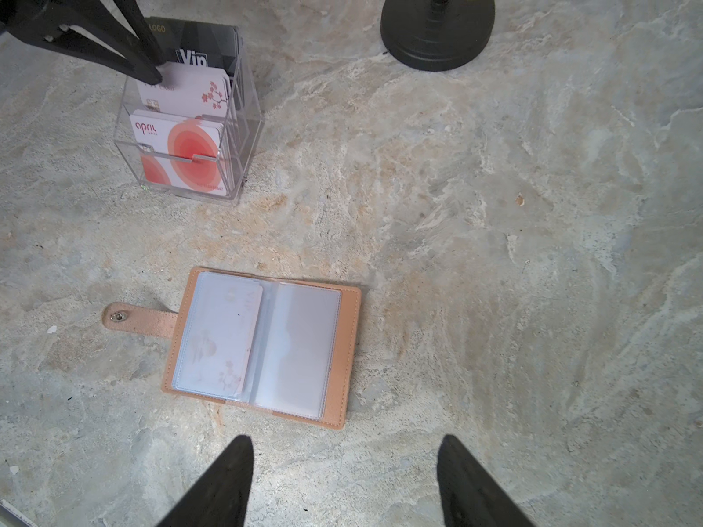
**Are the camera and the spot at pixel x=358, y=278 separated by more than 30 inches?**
no

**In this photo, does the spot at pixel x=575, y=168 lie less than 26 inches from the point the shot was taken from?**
yes

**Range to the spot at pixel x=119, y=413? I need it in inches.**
9.6 inches

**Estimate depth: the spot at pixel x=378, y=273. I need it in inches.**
10.6 inches

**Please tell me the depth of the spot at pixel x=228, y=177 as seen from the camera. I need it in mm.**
277 millimetres

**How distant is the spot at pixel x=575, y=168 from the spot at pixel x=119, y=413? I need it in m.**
0.459 metres

